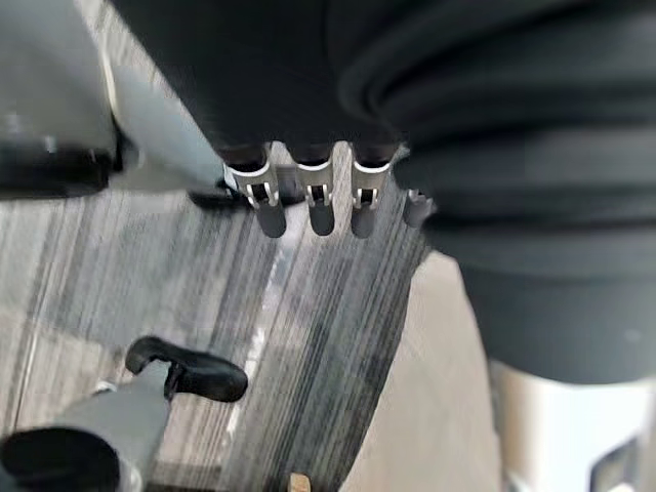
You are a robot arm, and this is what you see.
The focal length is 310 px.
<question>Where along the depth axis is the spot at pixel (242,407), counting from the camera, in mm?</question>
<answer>643 millimetres</answer>
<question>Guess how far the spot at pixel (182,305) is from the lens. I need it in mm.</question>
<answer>609 millimetres</answer>
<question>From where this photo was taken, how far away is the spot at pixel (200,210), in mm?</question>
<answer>599 millimetres</answer>
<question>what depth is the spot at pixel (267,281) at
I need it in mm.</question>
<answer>619 millimetres</answer>
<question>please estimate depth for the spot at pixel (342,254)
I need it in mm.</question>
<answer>630 millimetres</answer>
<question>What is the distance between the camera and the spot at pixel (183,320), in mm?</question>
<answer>612 millimetres</answer>
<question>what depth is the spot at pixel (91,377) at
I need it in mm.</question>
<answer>610 millimetres</answer>
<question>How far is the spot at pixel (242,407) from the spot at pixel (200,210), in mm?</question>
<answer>409 millimetres</answer>
